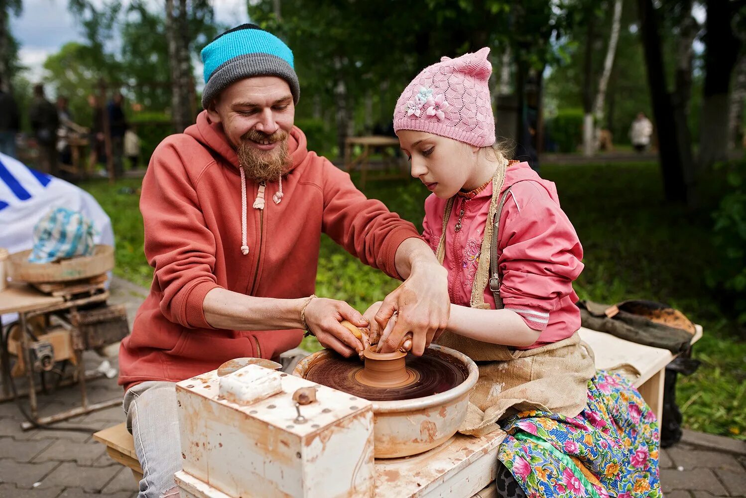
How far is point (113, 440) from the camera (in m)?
2.281
